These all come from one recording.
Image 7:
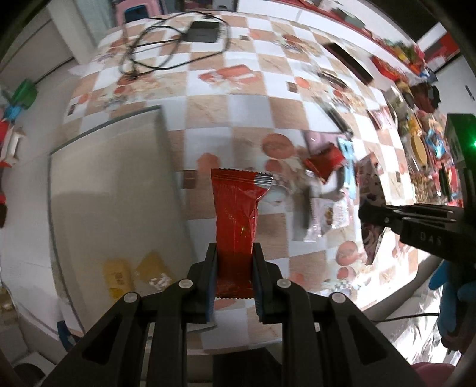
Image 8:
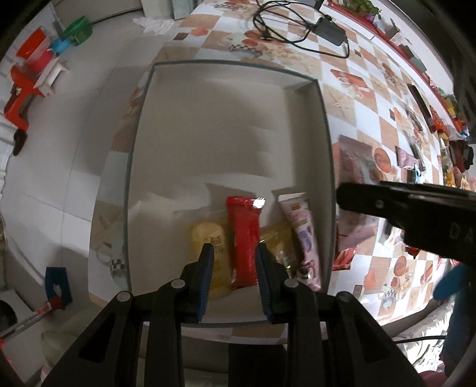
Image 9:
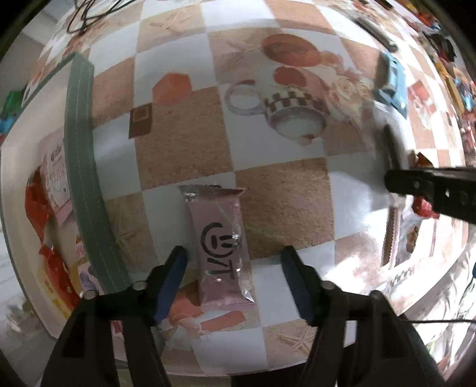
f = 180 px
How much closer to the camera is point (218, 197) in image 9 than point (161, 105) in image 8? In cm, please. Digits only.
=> 7.1
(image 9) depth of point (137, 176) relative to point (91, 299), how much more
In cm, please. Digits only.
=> 6.4
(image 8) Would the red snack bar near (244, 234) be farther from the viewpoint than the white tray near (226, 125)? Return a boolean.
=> False
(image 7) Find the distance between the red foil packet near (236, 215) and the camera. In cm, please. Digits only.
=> 10.3
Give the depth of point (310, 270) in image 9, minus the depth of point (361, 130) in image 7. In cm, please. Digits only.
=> -20.1
